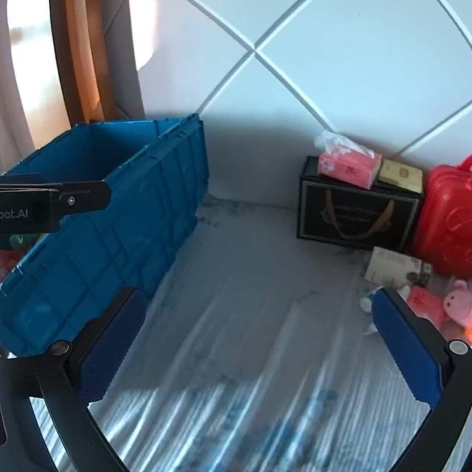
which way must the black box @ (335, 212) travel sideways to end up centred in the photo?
left
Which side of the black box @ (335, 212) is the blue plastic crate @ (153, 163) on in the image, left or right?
left
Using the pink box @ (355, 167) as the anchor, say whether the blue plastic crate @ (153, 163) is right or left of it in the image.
left
